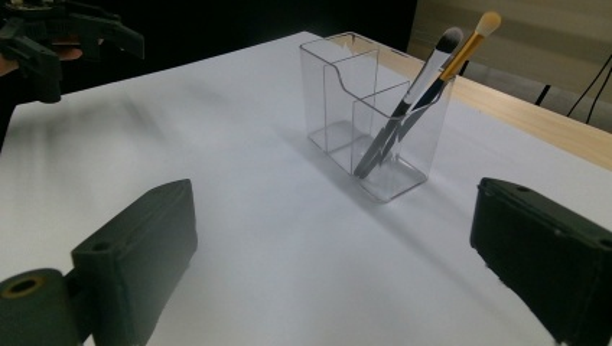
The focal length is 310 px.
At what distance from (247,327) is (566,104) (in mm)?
1866

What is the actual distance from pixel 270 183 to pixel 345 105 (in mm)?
100

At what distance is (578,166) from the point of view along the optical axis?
28.2 centimetres

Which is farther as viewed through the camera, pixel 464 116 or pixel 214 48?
pixel 214 48

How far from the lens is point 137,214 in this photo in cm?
7.1

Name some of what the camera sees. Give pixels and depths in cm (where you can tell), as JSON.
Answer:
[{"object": "white table", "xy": [238, 238], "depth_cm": 24.9}, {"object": "clear holder", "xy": [376, 114]}]

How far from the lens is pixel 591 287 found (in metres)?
0.060

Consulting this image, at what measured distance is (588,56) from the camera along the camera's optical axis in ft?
3.440

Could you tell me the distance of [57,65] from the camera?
0.266m

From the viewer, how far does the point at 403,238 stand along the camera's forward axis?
0.237 m

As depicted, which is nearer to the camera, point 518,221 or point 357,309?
point 518,221

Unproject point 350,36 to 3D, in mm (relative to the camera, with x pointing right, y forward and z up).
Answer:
(44, 302, 133)

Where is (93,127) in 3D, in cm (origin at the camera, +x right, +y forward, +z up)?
(-26.9, 39.5, 5.9)

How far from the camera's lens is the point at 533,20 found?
3.685 ft

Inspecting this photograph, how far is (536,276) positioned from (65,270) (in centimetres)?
29.2

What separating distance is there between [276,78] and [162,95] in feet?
0.546

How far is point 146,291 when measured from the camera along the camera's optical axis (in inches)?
2.60

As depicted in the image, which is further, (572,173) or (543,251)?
(572,173)
